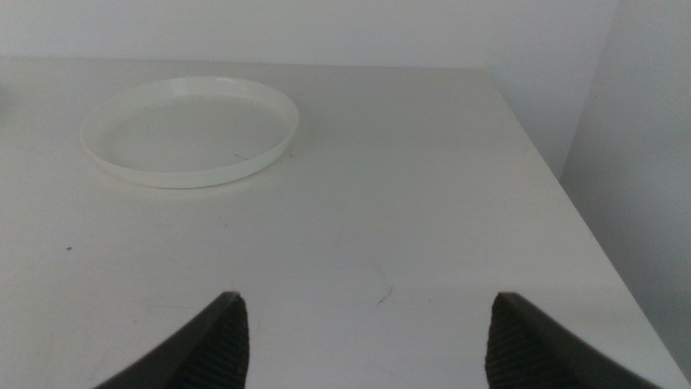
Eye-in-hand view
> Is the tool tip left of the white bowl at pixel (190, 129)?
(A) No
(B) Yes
(A)
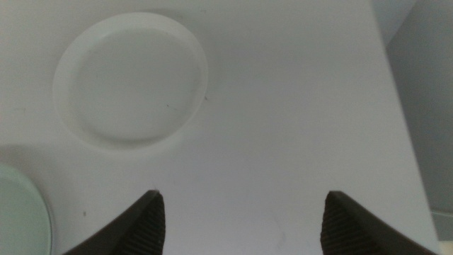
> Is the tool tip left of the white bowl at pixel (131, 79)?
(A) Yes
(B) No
(B)
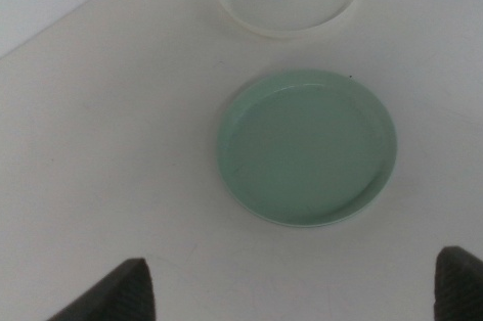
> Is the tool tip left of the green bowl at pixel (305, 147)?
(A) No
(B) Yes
(B)
